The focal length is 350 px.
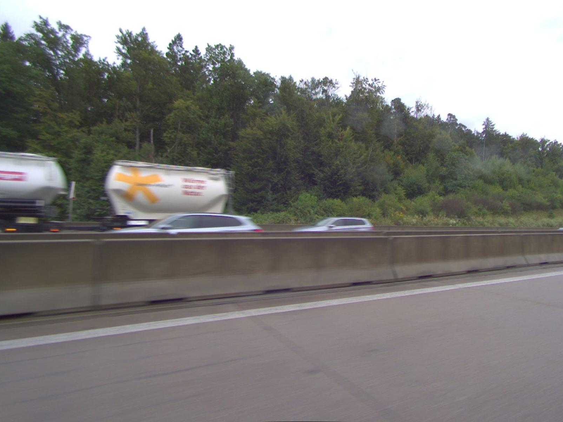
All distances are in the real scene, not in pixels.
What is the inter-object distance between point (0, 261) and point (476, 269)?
33.8 ft

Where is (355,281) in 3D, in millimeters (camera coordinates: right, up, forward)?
(1632, -1483, 7510)

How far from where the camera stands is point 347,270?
24.5ft

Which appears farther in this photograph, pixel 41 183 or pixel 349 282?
pixel 41 183

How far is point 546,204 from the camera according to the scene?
218 ft

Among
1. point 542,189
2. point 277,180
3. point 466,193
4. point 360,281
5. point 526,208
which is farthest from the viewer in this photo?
point 542,189

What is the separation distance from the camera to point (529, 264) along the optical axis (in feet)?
34.6

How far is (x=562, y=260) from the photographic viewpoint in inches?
449

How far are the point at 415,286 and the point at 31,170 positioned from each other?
1509 cm

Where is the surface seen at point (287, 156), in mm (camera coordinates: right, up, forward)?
(934, 7756, 51668)

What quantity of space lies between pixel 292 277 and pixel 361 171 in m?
52.0

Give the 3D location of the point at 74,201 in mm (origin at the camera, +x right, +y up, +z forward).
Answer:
(-8664, 386, 15250)

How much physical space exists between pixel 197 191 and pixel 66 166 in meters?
5.38

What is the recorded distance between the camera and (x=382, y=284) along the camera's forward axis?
753 centimetres

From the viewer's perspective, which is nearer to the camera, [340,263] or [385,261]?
[340,263]

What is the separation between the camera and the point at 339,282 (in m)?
7.30

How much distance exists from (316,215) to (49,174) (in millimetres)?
29365

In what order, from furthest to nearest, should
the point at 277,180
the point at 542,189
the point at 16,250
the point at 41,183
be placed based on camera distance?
the point at 542,189 > the point at 277,180 > the point at 41,183 > the point at 16,250

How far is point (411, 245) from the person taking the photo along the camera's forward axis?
8.43 m

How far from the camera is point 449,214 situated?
4362cm

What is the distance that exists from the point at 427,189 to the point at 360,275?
212 ft

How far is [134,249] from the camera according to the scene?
5800 millimetres

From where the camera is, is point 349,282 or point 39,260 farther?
point 349,282
